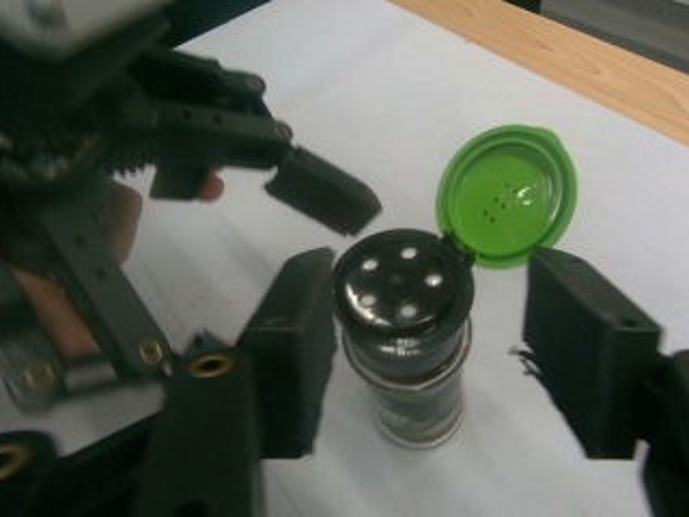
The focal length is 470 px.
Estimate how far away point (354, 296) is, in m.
0.125
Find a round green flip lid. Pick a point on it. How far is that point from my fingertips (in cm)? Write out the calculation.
Where the fingertips would meet: at (425, 285), depth: about 11.2 cm
Round green flip lid: at (509, 184), depth: about 13.4 cm
Ahead = object depth - fingertip depth = 13.4 - 11.2 = 2.2 cm
Right of the fingertips: about 2.6 cm
Down from the fingertips: about -2.8 cm
Total distance = sqrt(ahead^2 + right^2 + down^2) = sqrt(2.2^2 + 2.6^2 + (-2.8)^2) = 4.4 cm
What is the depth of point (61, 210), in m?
0.115
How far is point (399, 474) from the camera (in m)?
0.197
